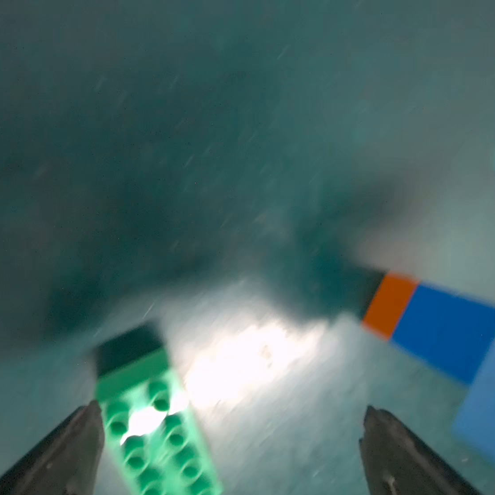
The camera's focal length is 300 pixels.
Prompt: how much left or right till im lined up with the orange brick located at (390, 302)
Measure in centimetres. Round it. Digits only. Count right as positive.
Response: +8

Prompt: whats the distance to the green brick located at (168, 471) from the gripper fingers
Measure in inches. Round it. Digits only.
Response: 2

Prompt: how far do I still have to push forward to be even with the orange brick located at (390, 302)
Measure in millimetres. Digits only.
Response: 62

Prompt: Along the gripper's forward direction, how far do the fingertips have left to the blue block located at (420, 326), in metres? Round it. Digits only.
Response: 0.04

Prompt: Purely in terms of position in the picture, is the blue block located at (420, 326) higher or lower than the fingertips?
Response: higher

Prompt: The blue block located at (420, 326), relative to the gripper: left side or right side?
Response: right

